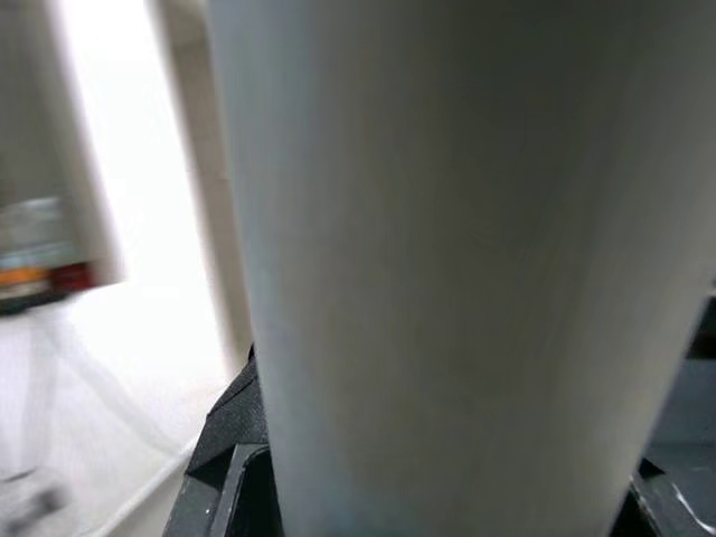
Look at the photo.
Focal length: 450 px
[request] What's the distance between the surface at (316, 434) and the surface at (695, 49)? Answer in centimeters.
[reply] approximately 5.6 centimeters
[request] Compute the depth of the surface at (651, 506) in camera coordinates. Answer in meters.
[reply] approximately 0.062 meters
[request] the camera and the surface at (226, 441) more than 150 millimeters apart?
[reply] no
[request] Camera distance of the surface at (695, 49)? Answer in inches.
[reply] approximately 1.6 inches
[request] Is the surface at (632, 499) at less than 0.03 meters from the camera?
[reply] no
